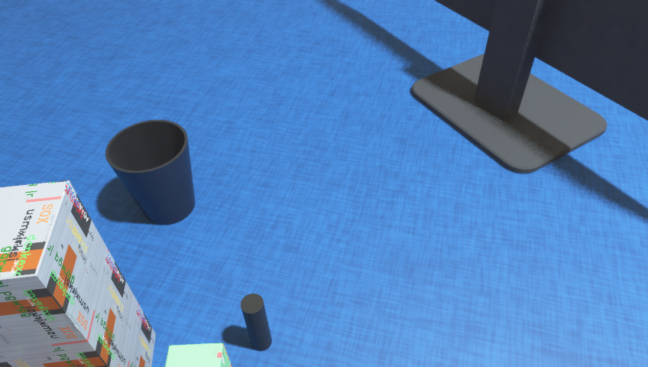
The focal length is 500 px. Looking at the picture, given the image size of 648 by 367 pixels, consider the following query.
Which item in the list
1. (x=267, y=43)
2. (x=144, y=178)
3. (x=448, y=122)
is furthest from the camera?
(x=267, y=43)

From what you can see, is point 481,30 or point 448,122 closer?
point 448,122

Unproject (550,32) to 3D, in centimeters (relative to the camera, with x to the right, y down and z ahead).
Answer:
(25.8, -17.2, 56.3)

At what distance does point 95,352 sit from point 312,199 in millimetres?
296

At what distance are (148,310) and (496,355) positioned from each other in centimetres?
32.4

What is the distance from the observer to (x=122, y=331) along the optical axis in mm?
377

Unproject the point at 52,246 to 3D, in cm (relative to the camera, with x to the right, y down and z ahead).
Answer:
(-15.6, 3.6, 28.4)

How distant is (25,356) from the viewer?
1.052ft

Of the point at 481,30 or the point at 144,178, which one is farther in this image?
the point at 481,30

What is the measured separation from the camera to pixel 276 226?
0.55 meters

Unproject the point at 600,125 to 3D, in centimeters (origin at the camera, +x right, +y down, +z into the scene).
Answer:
(35.4, -7.5, 63.4)

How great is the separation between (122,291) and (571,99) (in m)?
0.61

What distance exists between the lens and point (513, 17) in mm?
566

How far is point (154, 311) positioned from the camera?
47.6 cm

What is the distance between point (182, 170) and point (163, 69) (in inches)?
13.05

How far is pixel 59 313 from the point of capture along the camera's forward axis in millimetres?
291

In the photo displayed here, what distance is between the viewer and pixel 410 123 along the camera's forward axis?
66.4 cm

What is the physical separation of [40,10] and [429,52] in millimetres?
726

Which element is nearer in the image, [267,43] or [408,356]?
[408,356]

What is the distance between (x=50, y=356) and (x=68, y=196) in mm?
107

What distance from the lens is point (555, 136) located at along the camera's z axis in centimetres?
62.1

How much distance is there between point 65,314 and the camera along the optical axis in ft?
0.96

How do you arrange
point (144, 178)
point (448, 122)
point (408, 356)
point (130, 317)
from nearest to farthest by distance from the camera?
point (130, 317), point (408, 356), point (144, 178), point (448, 122)
